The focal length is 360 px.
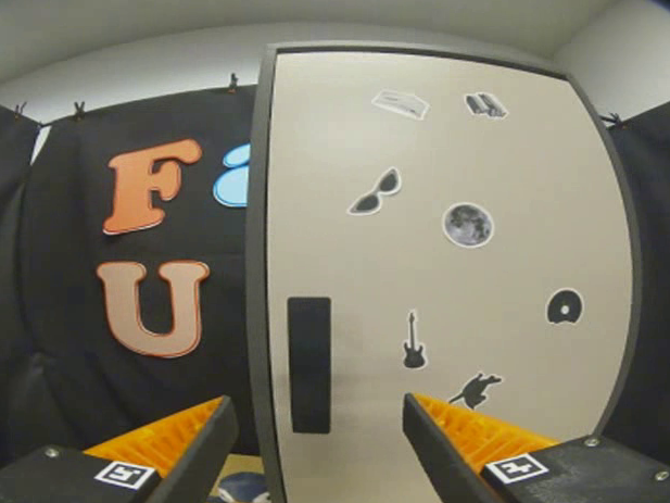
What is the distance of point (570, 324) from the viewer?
272 millimetres

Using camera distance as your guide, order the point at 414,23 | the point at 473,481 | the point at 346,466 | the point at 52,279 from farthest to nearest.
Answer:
1. the point at 414,23
2. the point at 52,279
3. the point at 346,466
4. the point at 473,481

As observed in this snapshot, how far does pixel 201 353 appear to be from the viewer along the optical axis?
820 mm

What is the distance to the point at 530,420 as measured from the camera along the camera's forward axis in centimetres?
25.8

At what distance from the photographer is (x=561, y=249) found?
28.4 centimetres

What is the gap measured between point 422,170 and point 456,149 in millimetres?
46

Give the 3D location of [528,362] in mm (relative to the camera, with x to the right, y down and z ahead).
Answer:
(180, 112, 267)

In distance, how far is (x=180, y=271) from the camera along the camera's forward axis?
84.5 centimetres

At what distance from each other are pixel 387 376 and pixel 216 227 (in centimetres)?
74.1

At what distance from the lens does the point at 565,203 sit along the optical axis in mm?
292

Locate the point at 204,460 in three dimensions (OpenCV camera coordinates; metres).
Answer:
(-0.043, 0.080, 0.090)

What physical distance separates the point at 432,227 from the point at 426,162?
0.07 meters

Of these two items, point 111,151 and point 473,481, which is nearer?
point 473,481

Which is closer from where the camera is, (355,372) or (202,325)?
(355,372)

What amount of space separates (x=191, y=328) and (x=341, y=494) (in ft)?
2.26

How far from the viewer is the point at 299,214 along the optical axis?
0.961ft

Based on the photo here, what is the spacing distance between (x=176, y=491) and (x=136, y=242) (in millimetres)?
923

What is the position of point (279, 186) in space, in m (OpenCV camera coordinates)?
(-0.048, -0.066, 0.298)

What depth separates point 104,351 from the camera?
753 mm

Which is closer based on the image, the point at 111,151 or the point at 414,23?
the point at 111,151

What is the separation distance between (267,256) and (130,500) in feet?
0.80

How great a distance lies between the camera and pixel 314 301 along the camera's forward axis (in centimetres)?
27.7

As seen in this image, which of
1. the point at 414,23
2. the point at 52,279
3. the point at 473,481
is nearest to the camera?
the point at 473,481
